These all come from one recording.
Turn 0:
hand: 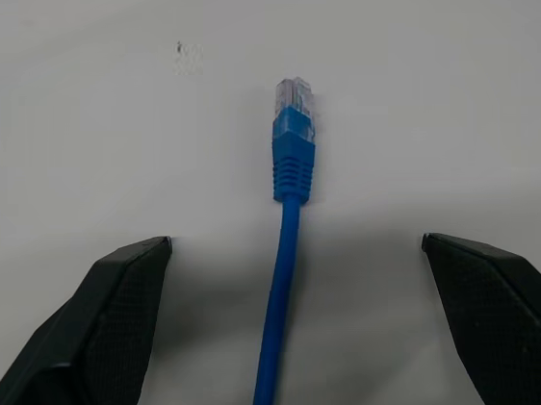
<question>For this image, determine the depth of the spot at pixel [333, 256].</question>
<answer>About 10.5 centimeters.</answer>
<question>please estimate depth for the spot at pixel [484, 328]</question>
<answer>About 7.5 centimeters.</answer>
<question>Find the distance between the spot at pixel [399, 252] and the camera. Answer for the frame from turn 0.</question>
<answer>About 10.6 centimeters.</answer>
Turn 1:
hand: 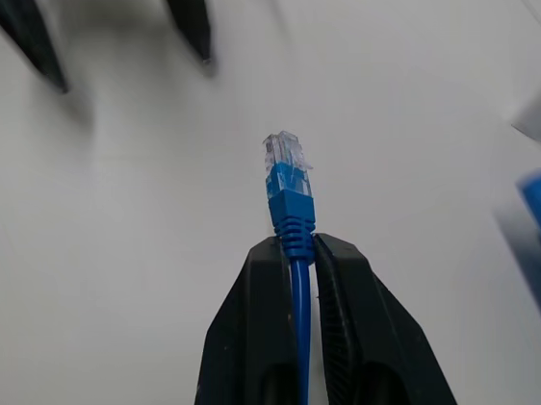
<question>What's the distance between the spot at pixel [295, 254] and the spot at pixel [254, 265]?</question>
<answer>About 2.0 centimeters.</answer>
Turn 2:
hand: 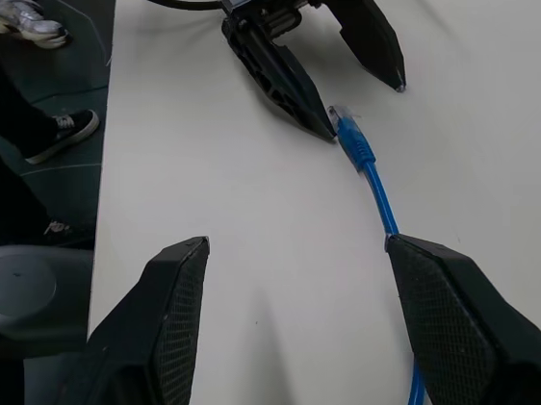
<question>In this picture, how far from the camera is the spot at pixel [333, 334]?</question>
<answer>About 15.2 centimeters.</answer>
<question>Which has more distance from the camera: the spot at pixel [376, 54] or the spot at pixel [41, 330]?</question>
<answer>The spot at pixel [41, 330].</answer>
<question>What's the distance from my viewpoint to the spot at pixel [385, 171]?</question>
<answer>About 19.4 centimeters.</answer>
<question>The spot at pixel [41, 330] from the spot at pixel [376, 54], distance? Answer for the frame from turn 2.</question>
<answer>About 32.9 centimeters.</answer>
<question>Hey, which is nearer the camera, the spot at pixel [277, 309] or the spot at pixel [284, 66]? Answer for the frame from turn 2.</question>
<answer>The spot at pixel [277, 309].</answer>
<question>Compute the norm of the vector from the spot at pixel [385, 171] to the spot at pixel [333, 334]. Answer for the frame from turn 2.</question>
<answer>About 8.7 centimeters.</answer>
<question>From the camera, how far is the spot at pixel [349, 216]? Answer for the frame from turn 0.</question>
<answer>About 10.9 centimeters.</answer>
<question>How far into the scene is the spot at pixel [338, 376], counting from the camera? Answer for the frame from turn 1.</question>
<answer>About 6.7 centimeters.</answer>
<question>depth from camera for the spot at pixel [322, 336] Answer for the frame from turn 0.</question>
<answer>About 9.7 centimeters.</answer>
